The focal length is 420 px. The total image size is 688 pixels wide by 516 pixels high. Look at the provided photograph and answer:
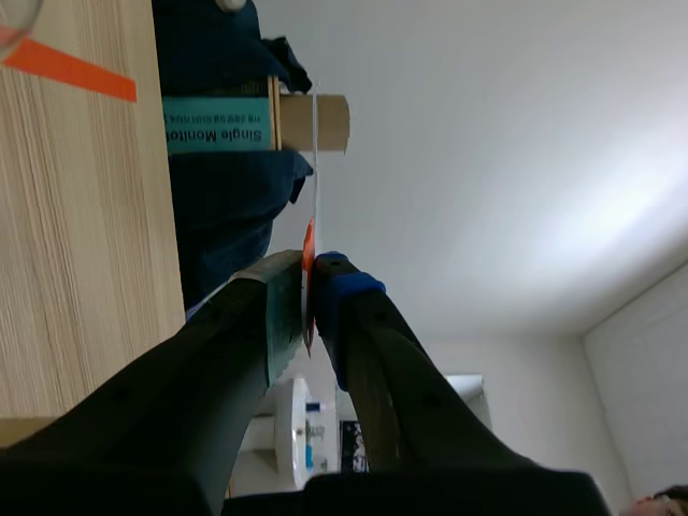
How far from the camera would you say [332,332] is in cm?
10.5

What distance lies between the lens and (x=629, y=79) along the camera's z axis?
978 mm

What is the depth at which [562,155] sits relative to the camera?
1196 mm

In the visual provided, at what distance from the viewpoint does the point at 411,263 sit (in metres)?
1.747

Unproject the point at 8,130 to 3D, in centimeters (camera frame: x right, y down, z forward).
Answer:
(-18.7, -6.8, 22.7)

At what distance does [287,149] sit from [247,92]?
0.093 m

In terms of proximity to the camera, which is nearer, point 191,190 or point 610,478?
point 191,190

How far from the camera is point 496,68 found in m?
0.953

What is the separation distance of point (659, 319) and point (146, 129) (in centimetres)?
224.7

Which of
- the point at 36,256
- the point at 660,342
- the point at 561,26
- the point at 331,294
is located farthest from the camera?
the point at 660,342

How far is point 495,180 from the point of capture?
1.289m

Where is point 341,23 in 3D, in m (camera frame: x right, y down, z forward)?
(-0.019, -0.478, 0.858)

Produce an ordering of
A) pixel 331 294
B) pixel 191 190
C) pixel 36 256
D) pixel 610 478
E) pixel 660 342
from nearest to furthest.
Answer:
pixel 331 294
pixel 36 256
pixel 191 190
pixel 660 342
pixel 610 478

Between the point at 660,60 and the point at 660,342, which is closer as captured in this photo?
the point at 660,60

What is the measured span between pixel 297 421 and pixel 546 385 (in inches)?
57.58

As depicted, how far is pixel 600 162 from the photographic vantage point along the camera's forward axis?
1.224 meters

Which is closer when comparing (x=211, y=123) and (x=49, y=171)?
(x=49, y=171)

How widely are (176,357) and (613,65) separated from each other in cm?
116.8

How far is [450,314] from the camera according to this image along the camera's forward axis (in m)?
2.215

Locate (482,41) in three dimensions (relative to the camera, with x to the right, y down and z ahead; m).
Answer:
(0.282, -0.460, 0.895)

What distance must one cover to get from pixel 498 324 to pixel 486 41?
1.756 meters

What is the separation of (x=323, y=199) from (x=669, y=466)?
6.624 ft

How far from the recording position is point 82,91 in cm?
29.6
